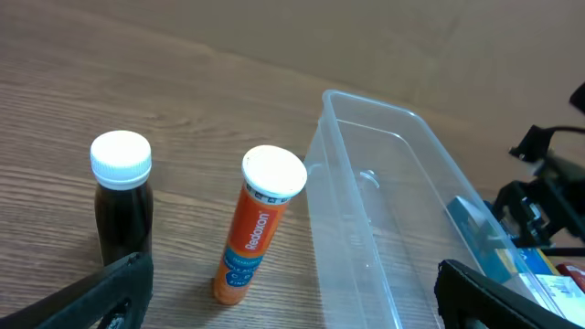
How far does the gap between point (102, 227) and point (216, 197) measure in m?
0.129

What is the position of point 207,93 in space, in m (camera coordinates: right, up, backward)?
(-0.127, 0.105, -0.432)

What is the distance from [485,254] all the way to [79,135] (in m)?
0.395

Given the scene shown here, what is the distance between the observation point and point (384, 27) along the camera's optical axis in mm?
564

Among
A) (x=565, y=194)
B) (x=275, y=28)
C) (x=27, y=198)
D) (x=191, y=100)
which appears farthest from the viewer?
(x=275, y=28)

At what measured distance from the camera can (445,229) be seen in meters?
0.289

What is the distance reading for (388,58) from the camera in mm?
602

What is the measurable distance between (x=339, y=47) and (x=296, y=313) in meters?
0.498

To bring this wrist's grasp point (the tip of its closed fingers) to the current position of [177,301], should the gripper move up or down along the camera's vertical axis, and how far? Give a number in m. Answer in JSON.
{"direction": "down", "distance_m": 0.067}

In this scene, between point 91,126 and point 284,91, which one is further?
point 284,91

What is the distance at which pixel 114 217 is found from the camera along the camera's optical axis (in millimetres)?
169

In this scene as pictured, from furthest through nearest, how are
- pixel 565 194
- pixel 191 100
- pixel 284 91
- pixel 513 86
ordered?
pixel 513 86 → pixel 284 91 → pixel 191 100 → pixel 565 194

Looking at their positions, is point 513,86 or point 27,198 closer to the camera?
point 27,198

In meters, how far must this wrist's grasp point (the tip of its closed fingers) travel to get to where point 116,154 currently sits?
0.116

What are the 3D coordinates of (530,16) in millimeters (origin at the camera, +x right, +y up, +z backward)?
(454, 285, -563)

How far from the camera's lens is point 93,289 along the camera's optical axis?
6.8 centimetres

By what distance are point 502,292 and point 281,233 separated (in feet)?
0.766

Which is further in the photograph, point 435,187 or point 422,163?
point 422,163

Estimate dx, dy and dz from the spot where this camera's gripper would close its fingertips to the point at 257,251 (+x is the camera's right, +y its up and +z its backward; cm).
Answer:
(-2.1, -1.8, -8.1)

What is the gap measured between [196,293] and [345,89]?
1.615ft

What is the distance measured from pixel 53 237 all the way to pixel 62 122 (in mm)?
142

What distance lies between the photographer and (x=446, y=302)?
8.9 cm

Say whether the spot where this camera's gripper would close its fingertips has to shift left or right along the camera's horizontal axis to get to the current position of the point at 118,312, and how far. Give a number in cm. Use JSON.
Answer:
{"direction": "left", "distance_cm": 4.8}

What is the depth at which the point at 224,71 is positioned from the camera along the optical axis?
49.9cm

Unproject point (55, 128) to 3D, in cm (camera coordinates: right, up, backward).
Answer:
(-24.2, 3.8, -29.8)

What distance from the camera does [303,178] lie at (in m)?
0.153

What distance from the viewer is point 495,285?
0.074m
